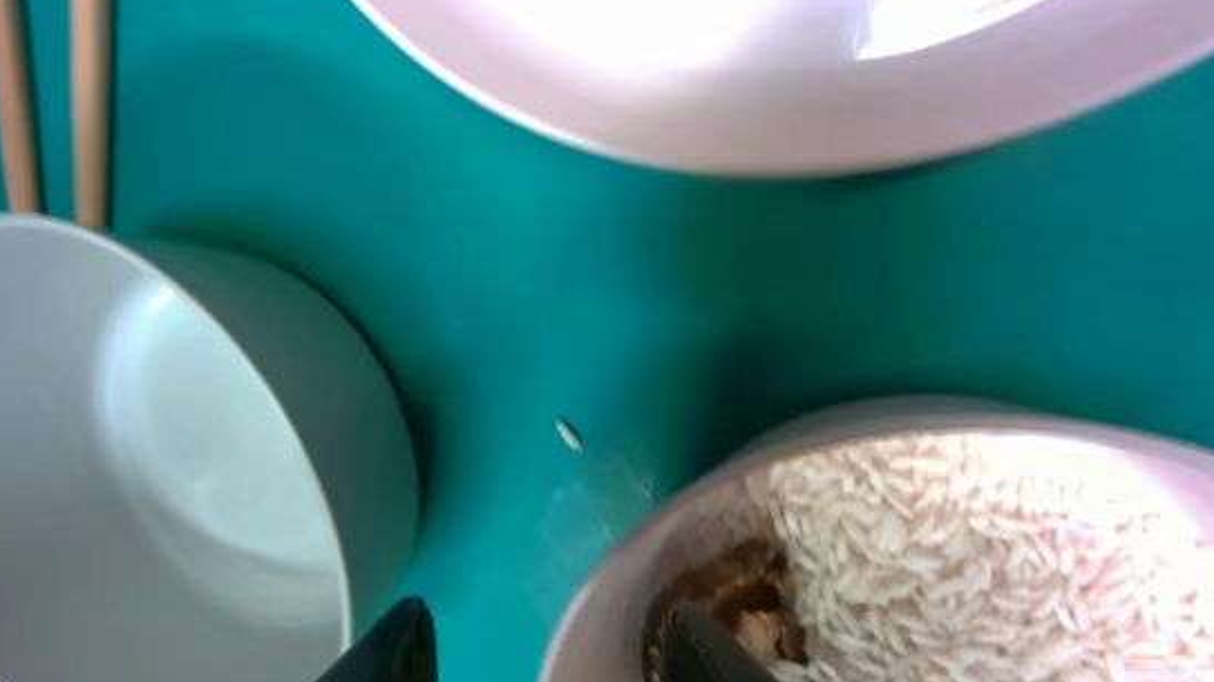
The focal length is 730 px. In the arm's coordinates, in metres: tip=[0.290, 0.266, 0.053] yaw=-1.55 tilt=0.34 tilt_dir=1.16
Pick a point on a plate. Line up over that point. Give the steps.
Plate: pixel (747, 74)
Going straight down, the gripper lands at: (635, 468)
Error right in the picture ≈ 0.017 m
Error up in the picture ≈ 0.074 m
Picture right, in the arm's axes = (cos(yaw), sin(yaw)) = (cos(-1.55), sin(-1.55)) = (0.021, -1.000)
Picture up, in the arm's axes = (-sin(yaw), cos(yaw)) = (1.000, 0.021)
Move = error right × picture right + error up × picture up = 0.017 × (0.021, -1.000) + 0.074 × (1.000, 0.021) = (0.074, -0.015) m
Target = tip + move = (0.290, 0.266) + (0.074, -0.015) = (0.364, 0.251) m
Length of the move = √(0.074² + (-0.015)²) = 0.076 m
Lined up before moving (within 0.02 m)? 0.076 ≥ 0.02, so no
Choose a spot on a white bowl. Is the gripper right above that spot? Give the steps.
White bowl: pixel (141, 448)
Going straight down, the gripper lands at: (635, 468)
Error right in the picture ≈ -0.129 m
Error up in the picture ≈ -0.011 m, after correcting for the viewing angle (in raw pixels, the point is above the landing spot)
Picture right, in the arm's axes = (cos(yaw), sin(yaw)) = (cos(-1.55), sin(-1.55)) = (0.021, -1.000)
Picture up, in the arm's axes = (-sin(yaw), cos(yaw)) = (1.000, 0.021)
Move = error right × picture right + error up × picture up = -0.129 × (0.021, -1.000) + (-0.011) × (1.000, 0.021) = (-0.014, 0.129) m
Target = tip + move = (0.290, 0.266) + (-0.014, 0.129) = (0.276, 0.395) m
Length of the move = √((-0.014)² + 0.129²) = 0.130 m
Lined up (within 0.02 m)? 0.130 ≥ 0.02, so no
